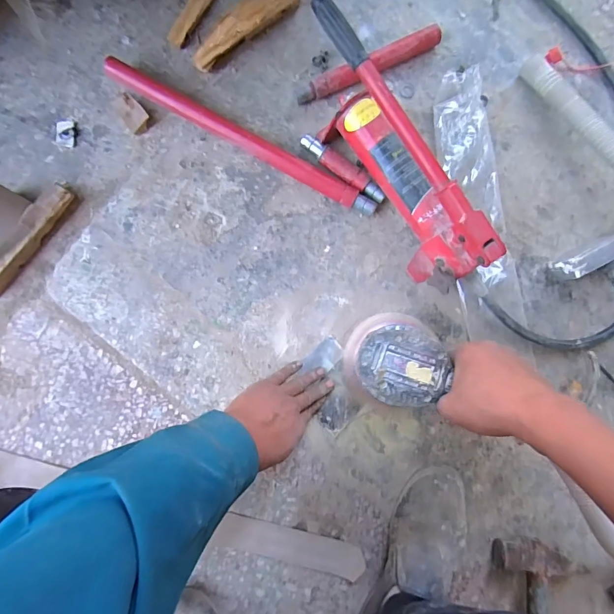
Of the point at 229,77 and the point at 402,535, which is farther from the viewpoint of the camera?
the point at 229,77

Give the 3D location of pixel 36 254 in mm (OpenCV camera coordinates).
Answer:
(-406, -79, 586)

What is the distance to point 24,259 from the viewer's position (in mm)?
579

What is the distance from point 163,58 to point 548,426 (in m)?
0.715

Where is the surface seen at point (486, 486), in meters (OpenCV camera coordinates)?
(0.272, 0.272, 0.589)

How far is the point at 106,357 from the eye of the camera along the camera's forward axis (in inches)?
22.79

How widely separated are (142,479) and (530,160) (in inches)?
27.01

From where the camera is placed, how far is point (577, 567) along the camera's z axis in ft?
1.799

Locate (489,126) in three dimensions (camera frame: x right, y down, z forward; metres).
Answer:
(0.288, -0.285, 0.615)

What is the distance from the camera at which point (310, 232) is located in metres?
0.598

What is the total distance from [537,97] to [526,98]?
0.048ft

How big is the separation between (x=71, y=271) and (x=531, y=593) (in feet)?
2.659

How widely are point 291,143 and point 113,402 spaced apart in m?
0.474

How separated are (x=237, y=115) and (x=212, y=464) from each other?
0.512m

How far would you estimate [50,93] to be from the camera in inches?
23.84

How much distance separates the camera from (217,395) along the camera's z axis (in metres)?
0.582

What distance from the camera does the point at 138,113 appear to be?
23.03 inches

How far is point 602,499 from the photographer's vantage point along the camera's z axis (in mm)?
297

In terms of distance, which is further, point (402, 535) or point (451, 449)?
point (451, 449)

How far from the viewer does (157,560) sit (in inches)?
9.96
